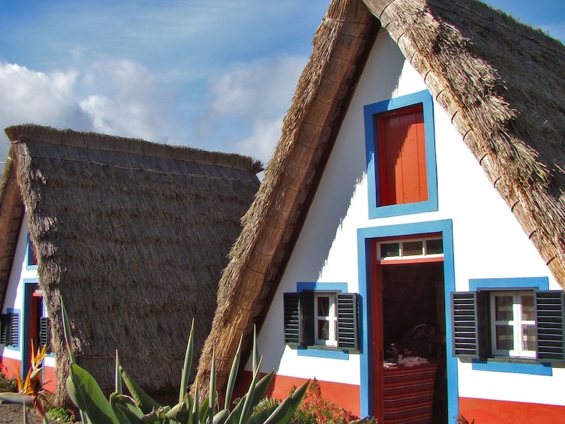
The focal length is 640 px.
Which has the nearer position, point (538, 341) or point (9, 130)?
point (538, 341)

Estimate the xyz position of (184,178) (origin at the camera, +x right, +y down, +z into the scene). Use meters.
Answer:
(-1.93, -0.67, 12.62)

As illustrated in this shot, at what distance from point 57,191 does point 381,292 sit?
597cm

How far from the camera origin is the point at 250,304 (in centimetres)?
807

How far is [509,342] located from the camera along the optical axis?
6.26m

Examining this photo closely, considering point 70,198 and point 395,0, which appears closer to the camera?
point 395,0

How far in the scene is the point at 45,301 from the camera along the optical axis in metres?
9.73

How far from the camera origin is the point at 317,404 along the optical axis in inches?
292

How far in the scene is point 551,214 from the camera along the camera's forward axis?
5.37 metres

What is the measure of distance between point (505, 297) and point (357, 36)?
10.9 feet

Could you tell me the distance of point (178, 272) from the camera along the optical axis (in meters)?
11.2

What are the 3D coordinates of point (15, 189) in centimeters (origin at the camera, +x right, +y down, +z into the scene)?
(-515, -43, 1219)

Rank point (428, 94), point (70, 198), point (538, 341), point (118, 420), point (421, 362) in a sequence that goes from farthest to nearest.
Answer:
point (70, 198) > point (421, 362) > point (428, 94) > point (538, 341) > point (118, 420)

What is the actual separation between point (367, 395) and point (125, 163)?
685cm

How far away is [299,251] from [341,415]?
6.75 feet

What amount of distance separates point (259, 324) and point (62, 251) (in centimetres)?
364

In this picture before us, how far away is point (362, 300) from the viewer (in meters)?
7.39

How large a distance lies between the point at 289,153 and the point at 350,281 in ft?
5.49

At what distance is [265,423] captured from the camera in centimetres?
362

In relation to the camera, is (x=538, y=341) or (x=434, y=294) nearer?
(x=538, y=341)

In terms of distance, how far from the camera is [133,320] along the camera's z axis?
33.5 feet

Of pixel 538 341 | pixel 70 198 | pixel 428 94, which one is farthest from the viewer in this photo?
pixel 70 198

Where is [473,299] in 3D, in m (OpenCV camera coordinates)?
(1.87, 0.85, 6.35)
